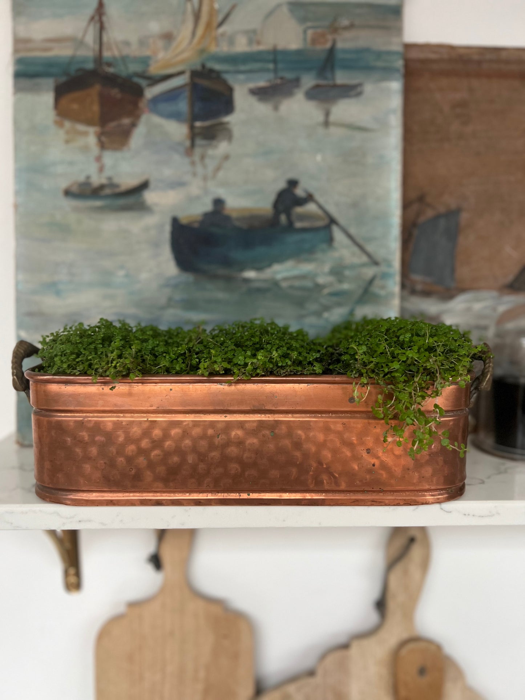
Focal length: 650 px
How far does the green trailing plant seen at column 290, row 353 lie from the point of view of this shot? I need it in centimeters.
Approx. 53.9 centimeters.

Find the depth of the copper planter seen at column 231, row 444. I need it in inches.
Approx. 21.0 inches.

